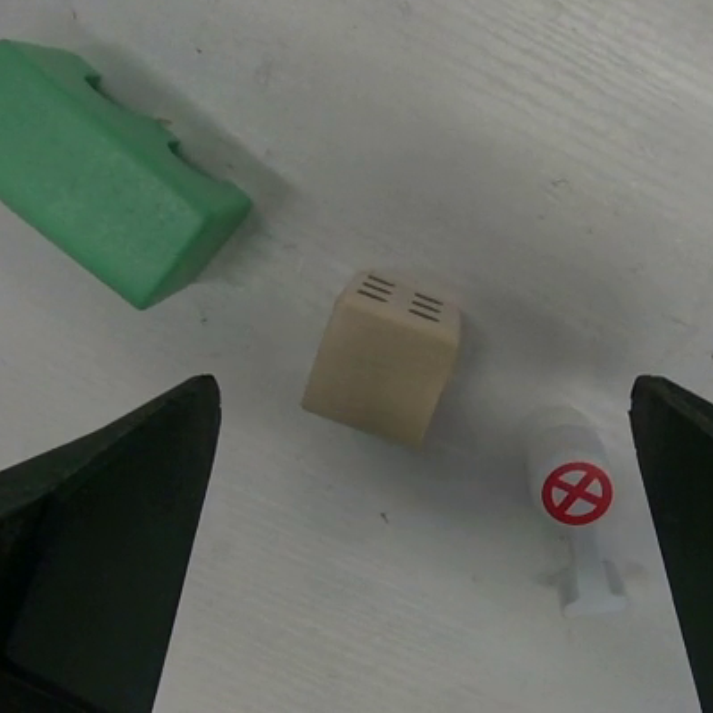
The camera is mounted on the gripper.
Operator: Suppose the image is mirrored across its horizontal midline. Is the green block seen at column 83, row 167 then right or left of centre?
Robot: Left.
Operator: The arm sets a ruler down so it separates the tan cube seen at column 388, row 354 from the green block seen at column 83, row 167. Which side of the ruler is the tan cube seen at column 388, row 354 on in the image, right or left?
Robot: Right.
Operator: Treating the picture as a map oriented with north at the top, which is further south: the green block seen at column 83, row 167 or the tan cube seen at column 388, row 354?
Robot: The tan cube.
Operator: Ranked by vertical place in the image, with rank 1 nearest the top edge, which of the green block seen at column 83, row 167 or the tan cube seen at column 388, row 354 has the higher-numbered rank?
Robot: The tan cube.
